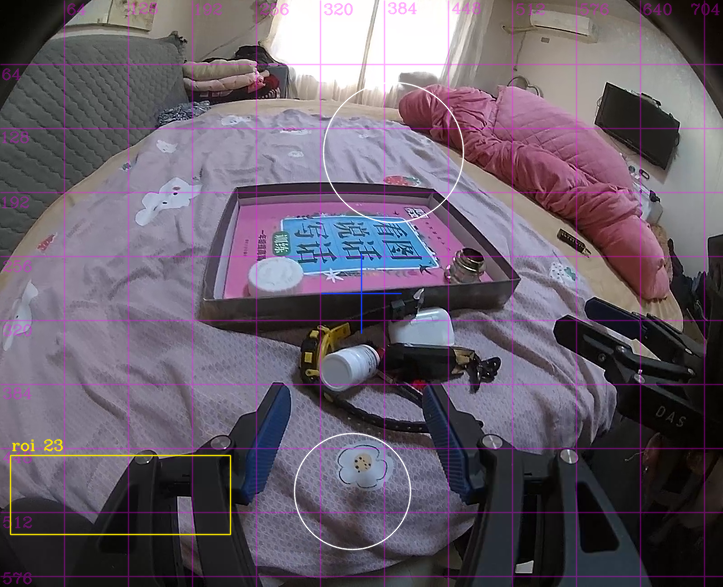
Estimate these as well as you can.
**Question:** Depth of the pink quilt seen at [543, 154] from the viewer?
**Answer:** 600 millimetres.

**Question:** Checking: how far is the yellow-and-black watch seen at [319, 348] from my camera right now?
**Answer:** 187 millimetres.

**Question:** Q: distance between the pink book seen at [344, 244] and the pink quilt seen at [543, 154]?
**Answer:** 774 millimetres.

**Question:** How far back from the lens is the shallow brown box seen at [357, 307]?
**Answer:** 221 millimetres.

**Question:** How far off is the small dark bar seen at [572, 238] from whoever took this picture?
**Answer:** 477 millimetres.

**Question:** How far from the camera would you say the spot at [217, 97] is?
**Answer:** 1174 millimetres.

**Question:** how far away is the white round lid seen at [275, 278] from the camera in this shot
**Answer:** 224 millimetres.

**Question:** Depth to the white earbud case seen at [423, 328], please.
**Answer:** 229 millimetres.

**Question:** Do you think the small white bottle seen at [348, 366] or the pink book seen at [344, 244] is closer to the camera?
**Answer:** The small white bottle.

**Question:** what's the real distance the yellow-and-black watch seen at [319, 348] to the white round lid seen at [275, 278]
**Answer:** 78 millimetres.

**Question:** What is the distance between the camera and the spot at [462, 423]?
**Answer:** 86 millimetres.

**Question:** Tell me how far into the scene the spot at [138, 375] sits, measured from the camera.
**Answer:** 163 millimetres.

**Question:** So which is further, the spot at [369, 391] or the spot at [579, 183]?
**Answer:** The spot at [579, 183].

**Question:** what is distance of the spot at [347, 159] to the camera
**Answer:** 515 millimetres.

